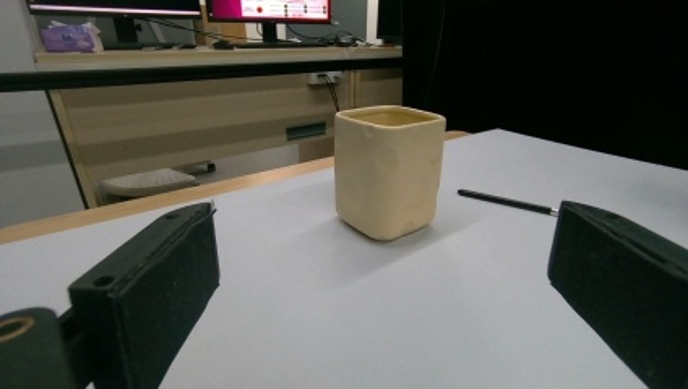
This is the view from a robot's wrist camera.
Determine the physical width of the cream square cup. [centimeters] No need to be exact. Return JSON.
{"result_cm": 10}

